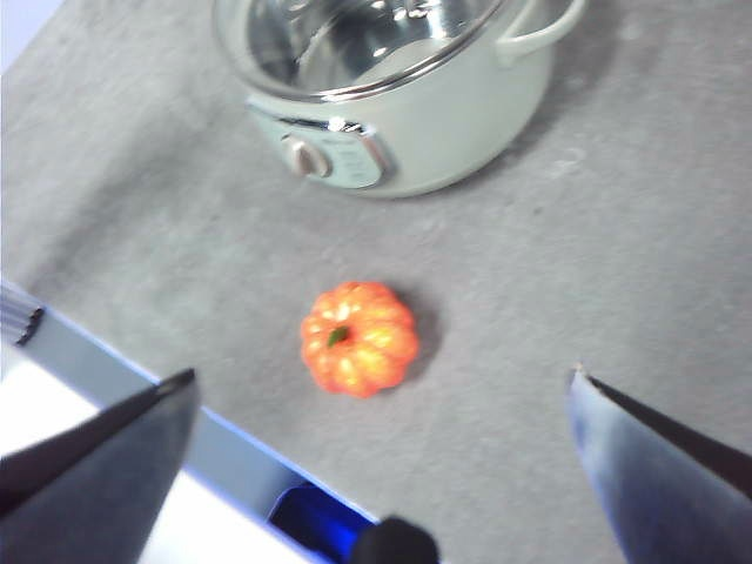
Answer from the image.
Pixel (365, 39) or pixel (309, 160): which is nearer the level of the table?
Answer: Pixel (365, 39).
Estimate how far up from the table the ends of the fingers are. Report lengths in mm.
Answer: 243 mm.
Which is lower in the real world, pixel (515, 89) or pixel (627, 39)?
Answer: Pixel (627, 39).
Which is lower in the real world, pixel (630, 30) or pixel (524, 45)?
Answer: Pixel (630, 30).
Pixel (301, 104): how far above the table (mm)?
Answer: 134 mm.
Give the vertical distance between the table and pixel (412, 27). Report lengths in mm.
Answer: 26 mm.
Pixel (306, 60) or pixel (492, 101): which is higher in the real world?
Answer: Pixel (492, 101).
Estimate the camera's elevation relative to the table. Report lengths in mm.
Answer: 369 mm.
